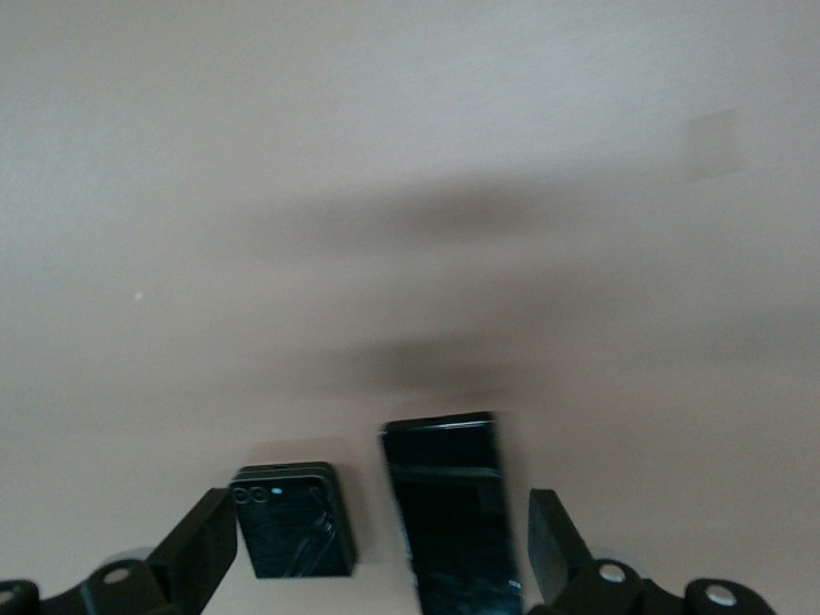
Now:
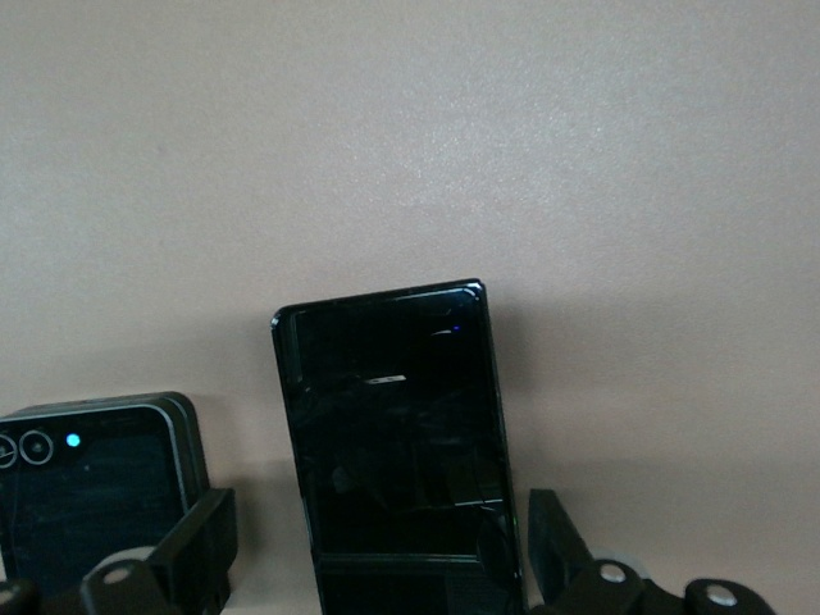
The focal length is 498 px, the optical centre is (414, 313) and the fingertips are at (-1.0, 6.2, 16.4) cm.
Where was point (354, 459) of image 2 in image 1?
[428, 503]
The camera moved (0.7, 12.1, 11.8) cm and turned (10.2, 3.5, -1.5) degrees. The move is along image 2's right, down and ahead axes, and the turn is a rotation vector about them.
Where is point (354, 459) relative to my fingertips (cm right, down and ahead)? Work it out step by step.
Same point in image 1: (428, 503)
Lens distortion: small
Corrected for the turn = (428, 503) rotated by (-10.2, -3.5, 1.5) degrees = (391, 613)
Disparity in y = 613 - 459 = 154 px
Pixels from centre = 613 - 313 = 300 px
Depth = (focal length × move down - pixels from centre × move ahead) / disparity = (498 × 12.1 - 300 × 11.8) / 154 = (6025.8 - 3540) / 154 = 2485.8 / 154 = 16.1 cm
Right of the camera = (x - centre x) × depth / focal length = (354 - 414) × 16.1 / 498 = -1.9 cm
Down from the camera = (y - centre y) × depth / focal length = (459 - 313) × 16.1 / 498 = 4.7 cm
Offset = (right, down, depth) - fingertips = (-1.9, 4.7, 16.1) - (-1.0, 6.2, 16.4) = (-0.9, -1.5, -0.3) cm
Between the fingers? maybe
